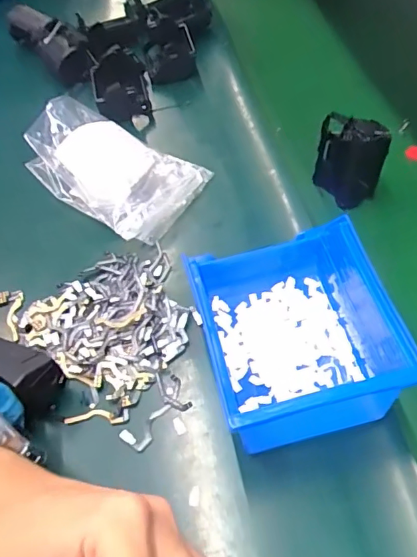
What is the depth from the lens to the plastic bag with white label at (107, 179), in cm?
44.6
